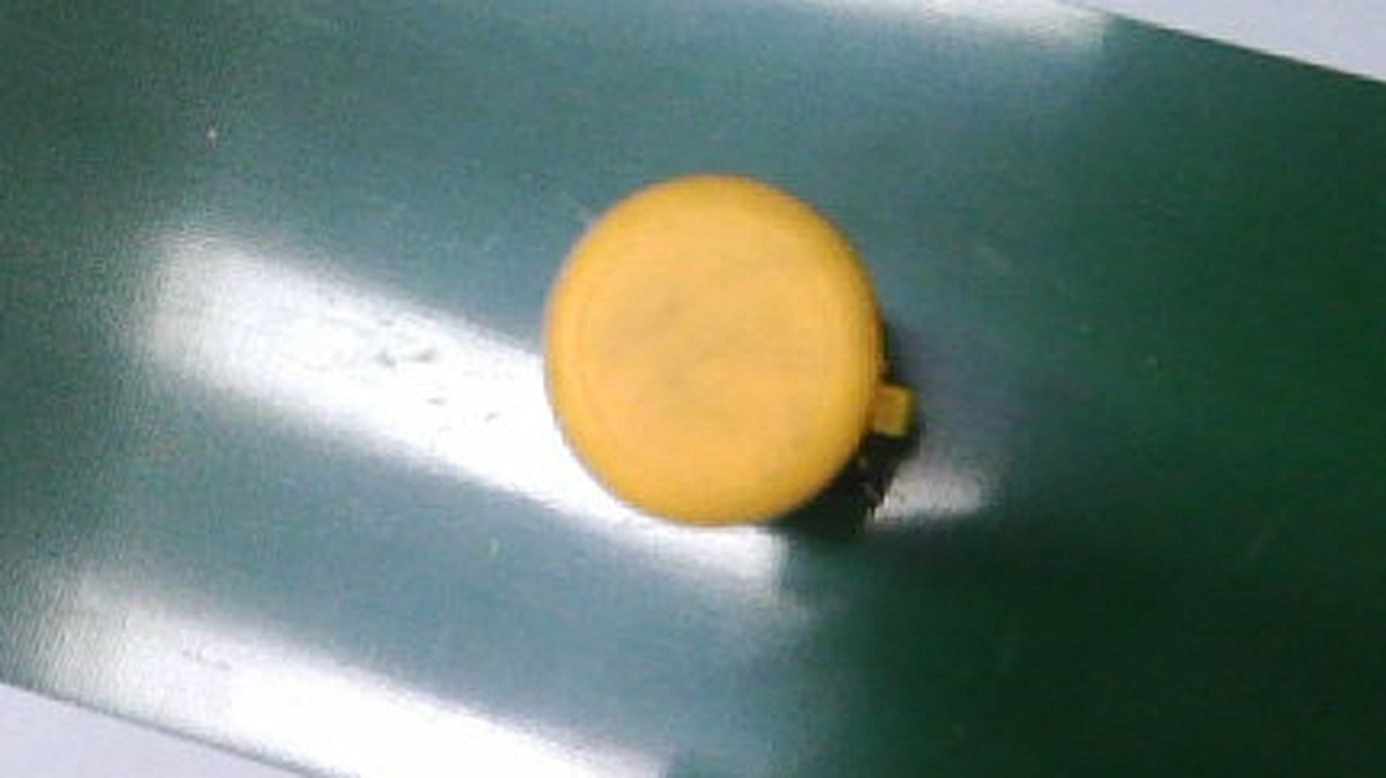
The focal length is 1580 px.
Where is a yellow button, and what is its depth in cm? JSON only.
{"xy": [715, 323], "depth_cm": 16.1}
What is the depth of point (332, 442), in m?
0.250
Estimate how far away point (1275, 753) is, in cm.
23.8
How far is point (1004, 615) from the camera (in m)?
0.241
